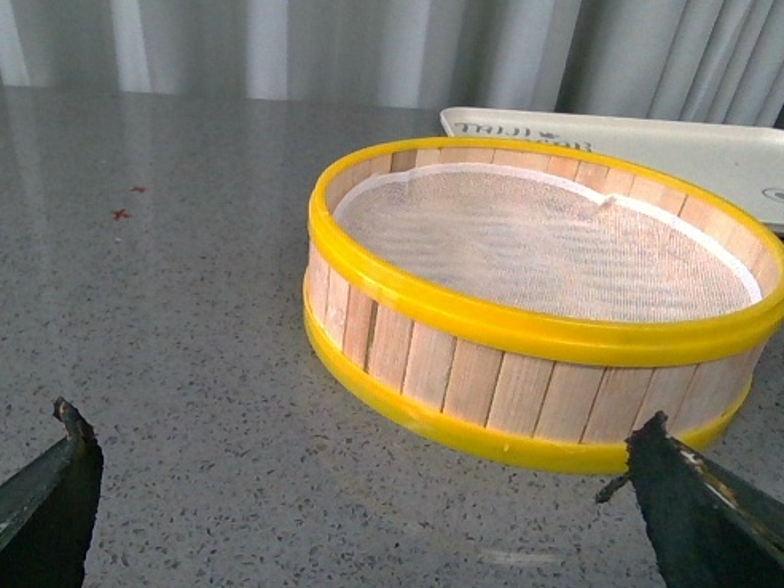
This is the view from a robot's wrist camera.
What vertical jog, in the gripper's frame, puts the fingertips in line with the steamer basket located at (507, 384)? down: 7.1 cm
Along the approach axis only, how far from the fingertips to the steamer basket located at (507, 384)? 11.4 cm
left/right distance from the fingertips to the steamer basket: right: 6.7 cm
